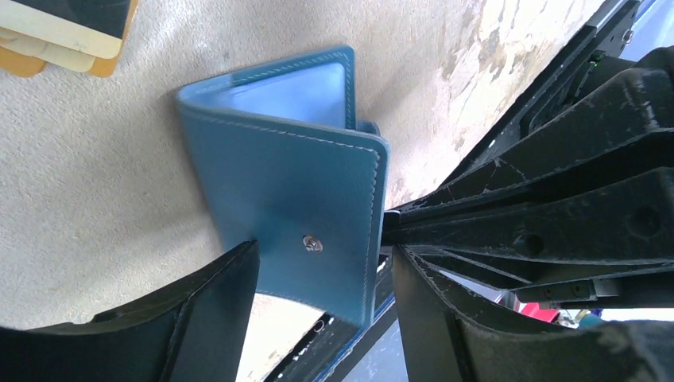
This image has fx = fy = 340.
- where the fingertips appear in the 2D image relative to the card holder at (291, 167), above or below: Below.
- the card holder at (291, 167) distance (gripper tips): 0.05 m.
